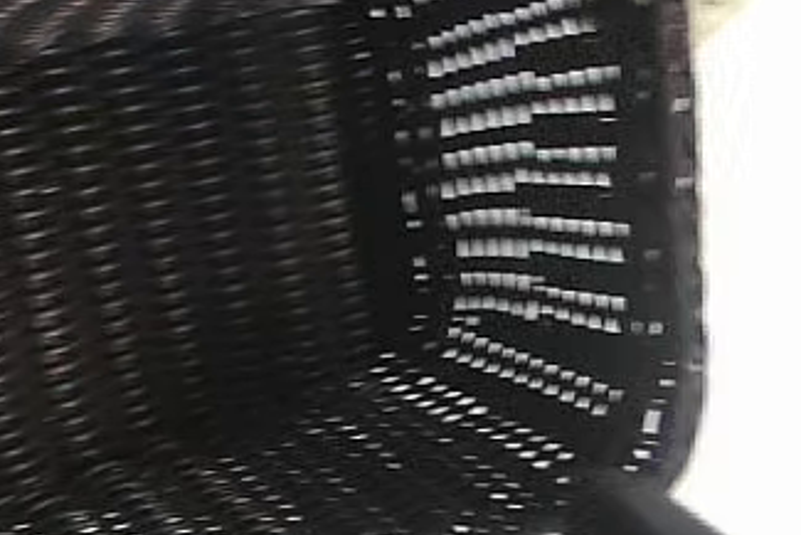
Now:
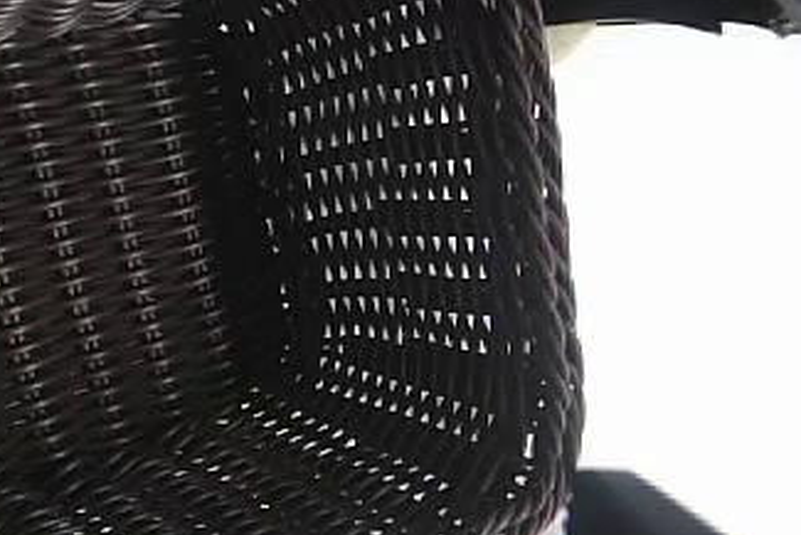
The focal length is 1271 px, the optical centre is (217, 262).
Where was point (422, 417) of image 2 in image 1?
[549, 390]
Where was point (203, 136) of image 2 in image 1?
[351, 116]
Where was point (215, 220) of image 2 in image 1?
[358, 196]
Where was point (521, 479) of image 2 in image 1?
[642, 453]
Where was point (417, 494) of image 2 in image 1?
[540, 461]
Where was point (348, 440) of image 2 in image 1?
[476, 407]
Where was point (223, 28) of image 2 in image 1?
[375, 13]
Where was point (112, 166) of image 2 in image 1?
[264, 144]
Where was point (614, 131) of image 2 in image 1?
[752, 112]
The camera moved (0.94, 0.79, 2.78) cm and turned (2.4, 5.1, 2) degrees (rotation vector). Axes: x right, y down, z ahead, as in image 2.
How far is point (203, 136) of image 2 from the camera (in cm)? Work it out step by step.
In image 1: (351, 116)
Lens distortion: small
Corrected for the turn = (351, 116) rotated by (-2.4, -5.1, -2) degrees = (233, 168)
Disparity in y = 168 - 136 = 32 px
Pixels from centre = 168 - 262 = -94 px
Depth = (focal length · move down - pixels from centre · move ahead) / disparity = (1271 · 0.79 - (-94) · 2.78) / 32 = (1004.09 - (-261.32)) / 32 = 1265.41 / 32 = 39.5 cm
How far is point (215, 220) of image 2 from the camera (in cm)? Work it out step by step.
In image 1: (358, 196)
Lens distortion: small
Corrected for the turn = (358, 196) rotated by (-2.4, -5.1, -2) degrees = (243, 247)
Disparity in x = 243 - 215 = 28 px
Pixels from centre = 243 - 217 = 26 px
Depth = (focal length · move right - pixels from centre · move ahead) / disparity = (1271 · 0.94 - 26 · 2.78) / 28 = (1194.74 - 72.28) / 28 = 1122.46 / 28 = 40.1 cm
